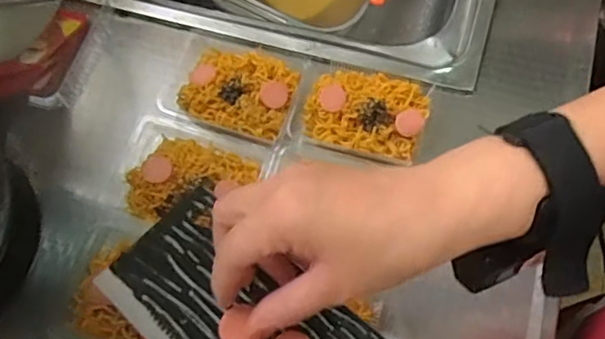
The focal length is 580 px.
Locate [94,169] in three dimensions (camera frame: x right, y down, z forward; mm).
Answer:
(-181, 0, 508)

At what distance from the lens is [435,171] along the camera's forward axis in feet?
0.83

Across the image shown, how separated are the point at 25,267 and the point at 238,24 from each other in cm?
27.8

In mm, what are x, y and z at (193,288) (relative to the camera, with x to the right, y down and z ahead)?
(-56, 62, 301)

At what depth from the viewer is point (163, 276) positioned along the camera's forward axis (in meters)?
0.30

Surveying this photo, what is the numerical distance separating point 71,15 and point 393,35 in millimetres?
395

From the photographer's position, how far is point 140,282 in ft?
0.98

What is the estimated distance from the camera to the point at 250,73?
0.49 m

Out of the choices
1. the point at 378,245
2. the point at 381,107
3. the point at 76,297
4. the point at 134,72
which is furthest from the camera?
the point at 134,72

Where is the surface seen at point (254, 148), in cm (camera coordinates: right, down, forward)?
(-4.0, -1.7, 48.0)

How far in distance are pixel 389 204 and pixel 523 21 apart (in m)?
1.26

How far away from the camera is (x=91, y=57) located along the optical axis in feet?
1.76

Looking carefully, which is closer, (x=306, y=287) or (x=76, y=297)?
(x=306, y=287)

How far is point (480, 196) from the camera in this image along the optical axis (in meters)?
0.24

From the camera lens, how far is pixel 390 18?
763 millimetres

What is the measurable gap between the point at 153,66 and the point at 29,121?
115 mm

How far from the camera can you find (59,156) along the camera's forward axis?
1.645ft

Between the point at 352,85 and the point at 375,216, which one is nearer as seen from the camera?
the point at 375,216

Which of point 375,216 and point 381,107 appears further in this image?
point 381,107

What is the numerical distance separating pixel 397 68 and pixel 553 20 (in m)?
0.98

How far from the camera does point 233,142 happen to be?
18.98 inches

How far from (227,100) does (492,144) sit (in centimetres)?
27.8

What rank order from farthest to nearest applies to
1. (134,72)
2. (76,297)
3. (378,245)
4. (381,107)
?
(134,72), (381,107), (76,297), (378,245)
